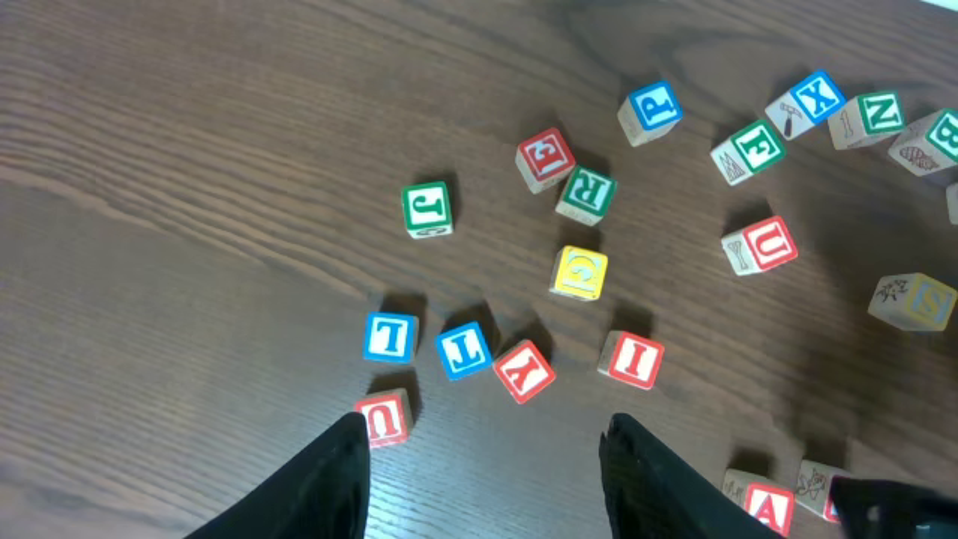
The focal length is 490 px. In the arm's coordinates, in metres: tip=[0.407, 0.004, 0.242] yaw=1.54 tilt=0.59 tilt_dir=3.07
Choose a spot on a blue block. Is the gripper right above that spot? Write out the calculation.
Blue block: pixel (460, 343)
Going straight down, the gripper lands at: (470, 367)
Gap right in the image ≈ -0.006 m
Gap up in the image ≈ 0.015 m
Image right, in the arm's axes = (cos(yaw), sin(yaw)) = (cos(1.54), sin(1.54)) = (0.031, 1.000)
Image up, in the arm's axes = (-sin(yaw), cos(yaw)) = (-1.000, 0.031)
Move = gap right × image right + gap up × image up = -0.006 × (0.031, 1.000) + 0.015 × (-1.000, 0.031) = (-0.015, -0.006) m
Goal = tip + move = (0.407, 0.004) + (-0.015, -0.006) = (0.392, -0.002) m
Distance to move = √((-0.015)² + (-0.006)²) = 0.016 m
Lined up (within 0.02 m)? 0.016 < 0.02, so yes
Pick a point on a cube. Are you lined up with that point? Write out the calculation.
Cube: pixel (759, 247)
Going straight down, the gripper lands at: (470, 367)
Gap right in the image ≈ 0.192 m
Gap up in the image ≈ 0.081 m
Image right, in the arm's axes = (cos(yaw), sin(yaw)) = (cos(1.54), sin(1.54)) = (0.031, 1.000)
Image up, in the arm's axes = (-sin(yaw), cos(yaw)) = (-1.000, 0.031)
Move = gap right × image right + gap up × image up = 0.192 × (0.031, 1.000) + 0.081 × (-1.000, 0.031) = (-0.075, 0.195) m
Goal = tip + move = (0.407, 0.004) + (-0.075, 0.195) = (0.332, 0.199) m
Distance to move = √((-0.075)² + 0.195²) = 0.209 m
Lined up (within 0.02 m)? 0.209 ≥ 0.02, so no
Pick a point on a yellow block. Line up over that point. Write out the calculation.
Yellow block: pixel (577, 274)
Going straight down, the gripper lands at: (470, 367)
Gap right in the image ≈ 0.069 m
Gap up in the image ≈ 0.061 m
Image right, in the arm's axes = (cos(yaw), sin(yaw)) = (cos(1.54), sin(1.54)) = (0.031, 1.000)
Image up, in the arm's axes = (-sin(yaw), cos(yaw)) = (-1.000, 0.031)
Move = gap right × image right + gap up × image up = 0.069 × (0.031, 1.000) + 0.061 × (-1.000, 0.031) = (-0.059, 0.071) m
Goal = tip + move = (0.407, 0.004) + (-0.059, 0.071) = (0.348, 0.075) m
Distance to move = √((-0.059)² + 0.071²) = 0.092 m
Already lined up (within 0.02 m)? 0.092 ≥ 0.02, so no
